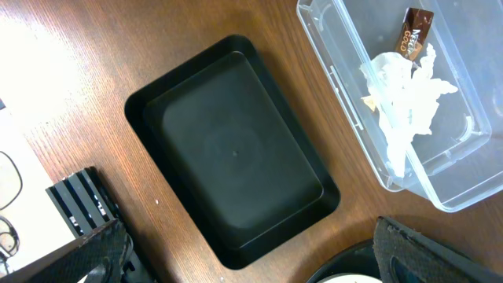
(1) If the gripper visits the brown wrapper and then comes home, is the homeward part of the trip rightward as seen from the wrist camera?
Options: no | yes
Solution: no
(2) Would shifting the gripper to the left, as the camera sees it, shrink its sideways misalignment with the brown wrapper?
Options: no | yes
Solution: no
